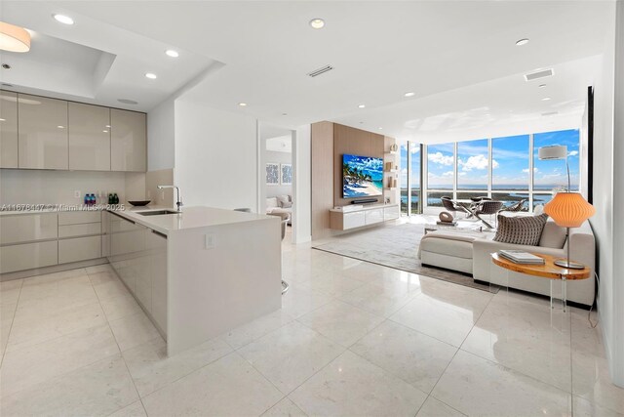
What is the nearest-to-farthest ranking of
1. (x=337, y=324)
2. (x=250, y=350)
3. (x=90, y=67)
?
(x=250, y=350)
(x=337, y=324)
(x=90, y=67)

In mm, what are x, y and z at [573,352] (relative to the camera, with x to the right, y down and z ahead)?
(1916, 1049, 1937)

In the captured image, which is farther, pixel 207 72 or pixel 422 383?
pixel 207 72

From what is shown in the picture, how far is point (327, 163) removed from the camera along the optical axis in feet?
20.8

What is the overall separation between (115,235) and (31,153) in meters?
1.71

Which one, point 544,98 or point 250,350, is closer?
point 250,350

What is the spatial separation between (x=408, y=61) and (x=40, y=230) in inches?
198

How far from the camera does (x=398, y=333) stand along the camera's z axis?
2.20 m

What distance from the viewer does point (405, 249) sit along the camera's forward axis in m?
5.02

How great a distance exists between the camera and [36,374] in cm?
172

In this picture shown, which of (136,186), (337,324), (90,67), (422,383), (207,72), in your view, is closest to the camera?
(422,383)

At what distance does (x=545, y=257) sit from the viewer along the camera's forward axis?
2668 millimetres

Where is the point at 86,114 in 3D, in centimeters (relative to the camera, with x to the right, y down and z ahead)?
(-346, -143, 405)

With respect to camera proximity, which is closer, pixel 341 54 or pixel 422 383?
pixel 422 383

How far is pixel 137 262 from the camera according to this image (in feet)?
8.44

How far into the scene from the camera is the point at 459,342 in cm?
207

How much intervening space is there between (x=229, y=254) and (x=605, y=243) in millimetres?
2999

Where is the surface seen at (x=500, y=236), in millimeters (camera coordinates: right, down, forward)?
(2270, 340, 3184)

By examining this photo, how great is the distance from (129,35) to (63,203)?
3268 millimetres

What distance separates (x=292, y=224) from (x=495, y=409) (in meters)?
4.54

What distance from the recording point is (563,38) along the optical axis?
7.38 ft

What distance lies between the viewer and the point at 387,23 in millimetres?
2041

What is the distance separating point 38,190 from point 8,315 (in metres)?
2.34
